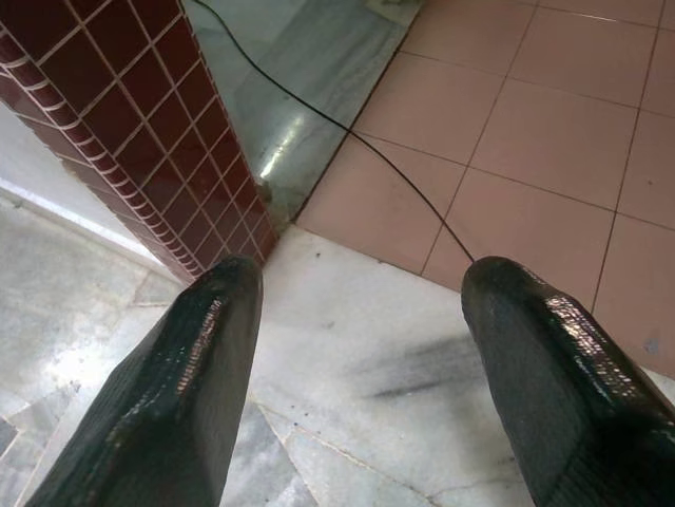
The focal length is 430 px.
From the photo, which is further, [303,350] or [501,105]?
[501,105]

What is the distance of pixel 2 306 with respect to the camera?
842 millimetres

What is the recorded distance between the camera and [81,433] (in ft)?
0.183

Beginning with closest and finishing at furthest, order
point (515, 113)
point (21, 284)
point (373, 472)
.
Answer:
point (373, 472), point (21, 284), point (515, 113)

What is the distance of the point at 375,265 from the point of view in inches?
32.32

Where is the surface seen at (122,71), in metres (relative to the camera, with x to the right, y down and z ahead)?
(-0.200, -0.165, 0.395)

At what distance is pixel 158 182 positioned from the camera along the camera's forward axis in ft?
1.612

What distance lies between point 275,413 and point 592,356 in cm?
70.7

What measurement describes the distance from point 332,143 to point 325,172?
0.264ft

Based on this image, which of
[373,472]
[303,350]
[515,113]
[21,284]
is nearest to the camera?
[373,472]

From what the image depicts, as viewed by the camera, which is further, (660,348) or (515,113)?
(515,113)

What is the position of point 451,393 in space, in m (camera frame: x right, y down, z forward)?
(0.184, 0.235, 0.702)

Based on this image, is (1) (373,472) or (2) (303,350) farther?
(2) (303,350)

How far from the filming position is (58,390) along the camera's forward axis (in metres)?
0.752

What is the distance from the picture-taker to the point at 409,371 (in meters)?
0.723

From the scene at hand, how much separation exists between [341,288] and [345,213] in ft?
0.557

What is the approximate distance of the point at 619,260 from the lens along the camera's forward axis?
0.799 m

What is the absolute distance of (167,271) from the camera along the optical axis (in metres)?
0.796

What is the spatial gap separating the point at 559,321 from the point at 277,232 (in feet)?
2.676

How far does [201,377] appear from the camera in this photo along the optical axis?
0.061 meters

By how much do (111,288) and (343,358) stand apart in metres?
0.474

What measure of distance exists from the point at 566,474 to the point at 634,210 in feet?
3.137

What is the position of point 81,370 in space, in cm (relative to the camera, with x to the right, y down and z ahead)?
(-46.2, 21.6, 76.5)
